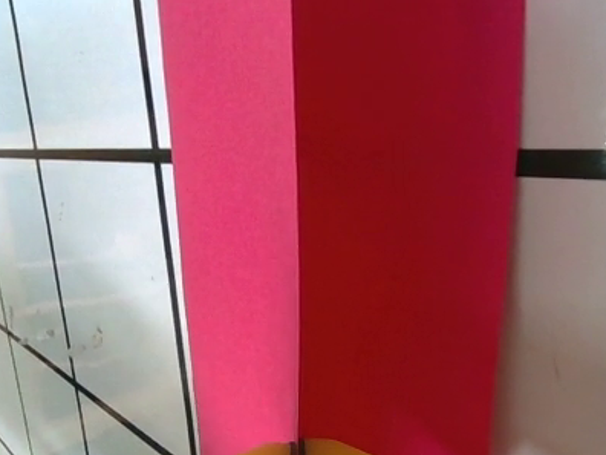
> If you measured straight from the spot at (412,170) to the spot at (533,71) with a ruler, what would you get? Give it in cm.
about 2.2 cm
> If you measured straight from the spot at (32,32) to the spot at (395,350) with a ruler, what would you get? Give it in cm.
about 18.6 cm
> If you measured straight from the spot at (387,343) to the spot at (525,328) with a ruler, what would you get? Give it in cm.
about 2.2 cm
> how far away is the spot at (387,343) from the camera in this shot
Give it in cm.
about 10.1 cm
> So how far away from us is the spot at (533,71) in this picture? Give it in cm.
about 8.3 cm
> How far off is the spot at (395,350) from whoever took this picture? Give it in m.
about 0.100 m
